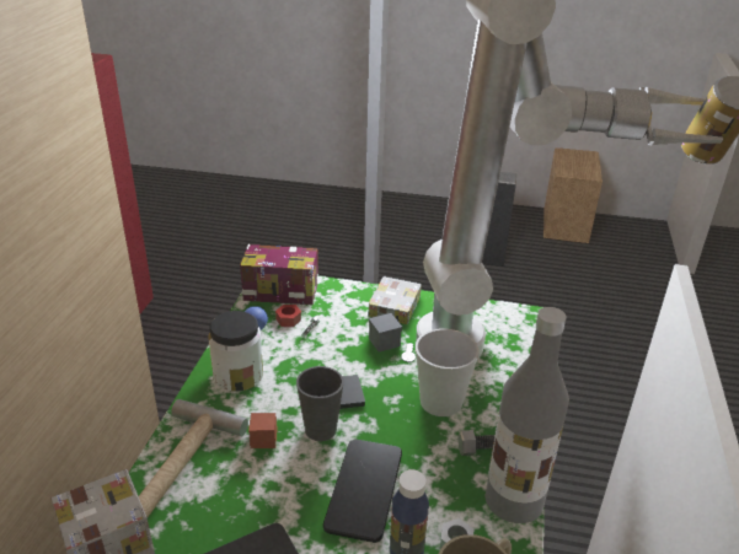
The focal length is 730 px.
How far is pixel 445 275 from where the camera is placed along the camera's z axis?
3.593 feet

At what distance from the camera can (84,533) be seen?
0.66 meters

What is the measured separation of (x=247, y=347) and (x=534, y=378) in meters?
0.44

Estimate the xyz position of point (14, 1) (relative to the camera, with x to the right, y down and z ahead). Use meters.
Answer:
(-0.508, -0.394, 1.041)

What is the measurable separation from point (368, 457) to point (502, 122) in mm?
490

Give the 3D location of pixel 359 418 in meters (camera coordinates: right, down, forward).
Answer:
(-0.014, 0.208, 1.076)

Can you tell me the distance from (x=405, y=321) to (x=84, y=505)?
0.68 m

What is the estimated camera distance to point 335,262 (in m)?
2.85

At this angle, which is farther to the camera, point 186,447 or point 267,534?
point 186,447

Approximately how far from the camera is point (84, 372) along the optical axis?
1.36m

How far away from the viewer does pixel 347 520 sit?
3.002ft

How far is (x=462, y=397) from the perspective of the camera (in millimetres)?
1074

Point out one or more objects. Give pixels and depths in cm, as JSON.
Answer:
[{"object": "nut", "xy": [288, 316], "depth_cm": 124.6}, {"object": "cube", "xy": [262, 430], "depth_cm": 100.2}, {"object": "bolt", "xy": [474, 442], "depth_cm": 100.4}, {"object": "block", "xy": [385, 332], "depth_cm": 118.7}]

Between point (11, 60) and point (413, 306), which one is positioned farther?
point (413, 306)

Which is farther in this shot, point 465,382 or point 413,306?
point 413,306

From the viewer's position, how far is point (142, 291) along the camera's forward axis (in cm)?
251.7

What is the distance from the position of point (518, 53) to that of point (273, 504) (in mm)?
658

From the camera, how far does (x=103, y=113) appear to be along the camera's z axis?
2128 mm
